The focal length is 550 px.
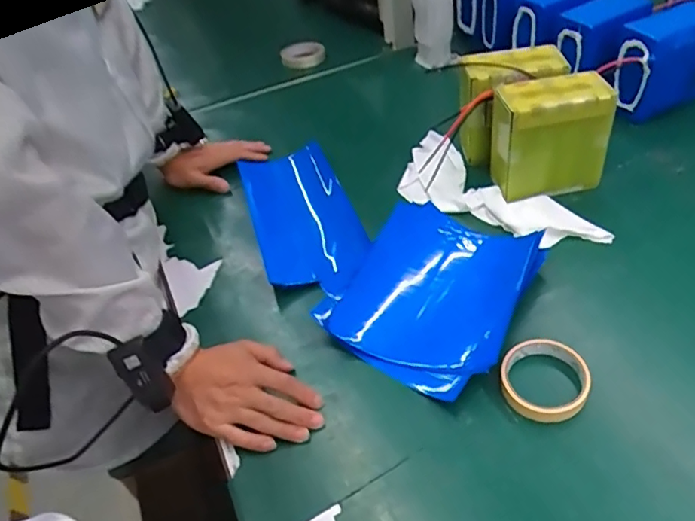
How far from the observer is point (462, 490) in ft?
1.599

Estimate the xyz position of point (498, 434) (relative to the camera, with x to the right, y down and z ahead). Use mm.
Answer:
(145, 166, 521)

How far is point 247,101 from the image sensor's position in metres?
1.035

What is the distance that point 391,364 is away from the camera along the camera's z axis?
0.578 m

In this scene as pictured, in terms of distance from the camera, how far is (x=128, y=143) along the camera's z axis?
23.92 inches

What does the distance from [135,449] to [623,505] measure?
1.884ft

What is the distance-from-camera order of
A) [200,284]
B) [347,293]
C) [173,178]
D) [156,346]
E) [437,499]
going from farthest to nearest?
1. [173,178]
2. [200,284]
3. [347,293]
4. [156,346]
5. [437,499]

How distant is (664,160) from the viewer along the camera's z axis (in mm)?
757

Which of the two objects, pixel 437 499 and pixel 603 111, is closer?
pixel 437 499

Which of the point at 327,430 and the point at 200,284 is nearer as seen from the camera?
the point at 327,430

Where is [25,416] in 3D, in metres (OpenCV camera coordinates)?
(-0.343, 0.167, 0.623)

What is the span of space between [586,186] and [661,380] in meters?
0.309

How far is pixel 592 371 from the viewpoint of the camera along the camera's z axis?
0.551m

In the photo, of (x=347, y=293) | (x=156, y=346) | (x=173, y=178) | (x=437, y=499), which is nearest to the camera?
(x=437, y=499)

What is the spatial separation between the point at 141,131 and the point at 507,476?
1.667ft

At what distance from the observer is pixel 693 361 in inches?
21.64

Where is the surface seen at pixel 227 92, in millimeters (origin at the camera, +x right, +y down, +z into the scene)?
(-222, -311, 1049)

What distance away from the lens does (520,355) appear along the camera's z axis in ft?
1.878

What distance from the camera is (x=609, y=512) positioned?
0.459 m

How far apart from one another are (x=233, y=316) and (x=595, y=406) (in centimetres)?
41.4

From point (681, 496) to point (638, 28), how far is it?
0.647 meters

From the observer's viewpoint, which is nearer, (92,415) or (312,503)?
(312,503)

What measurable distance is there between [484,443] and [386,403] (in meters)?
0.104
